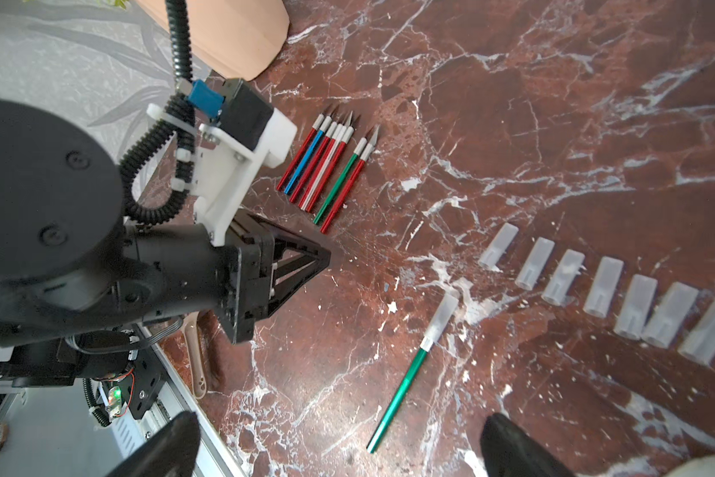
Horizontal and vertical move so the jaws point at the uncapped knives located at x=327, y=164? No need to be exact. 15 mm to the left and 24 mm up
Which side of the fingers is the translucent protective cap located at x=446, y=311 on, and how far over? No need to be exact. 92 mm to the right
Robot self-check: advance 67 mm in gripper direction; still short of the translucent protective cap located at x=446, y=311? (yes/no) yes
